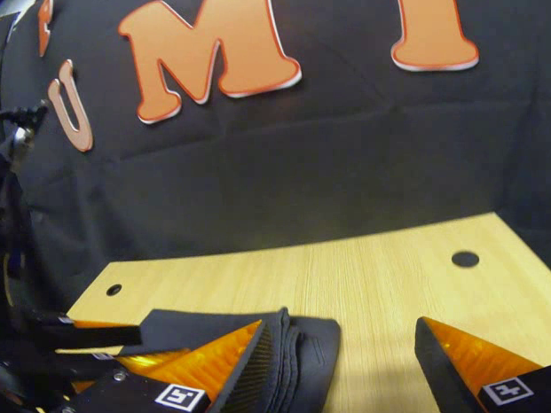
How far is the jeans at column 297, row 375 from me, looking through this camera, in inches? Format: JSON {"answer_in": 11.7}
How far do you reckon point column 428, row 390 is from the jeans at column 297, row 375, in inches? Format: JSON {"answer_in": 6.5}
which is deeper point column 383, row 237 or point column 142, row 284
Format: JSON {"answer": "point column 142, row 284"}
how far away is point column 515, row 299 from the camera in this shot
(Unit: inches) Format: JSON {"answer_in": 12.1}
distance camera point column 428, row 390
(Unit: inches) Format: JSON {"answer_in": 9.6}
